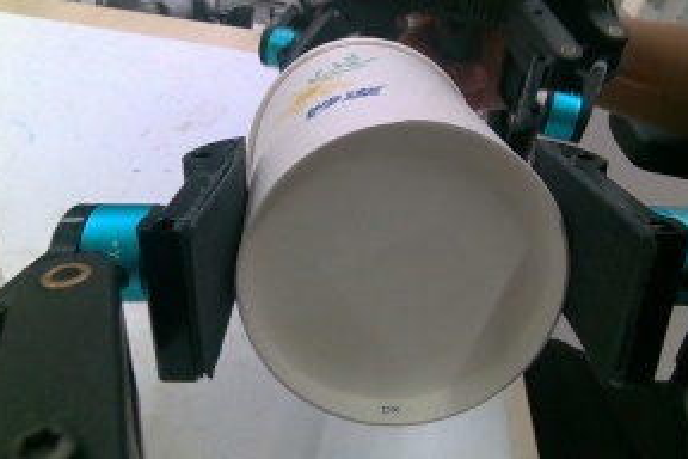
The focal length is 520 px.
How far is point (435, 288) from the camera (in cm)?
8.6
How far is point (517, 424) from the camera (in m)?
0.221
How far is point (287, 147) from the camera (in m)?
0.087
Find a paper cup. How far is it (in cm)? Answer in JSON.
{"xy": [402, 261], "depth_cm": 8.5}
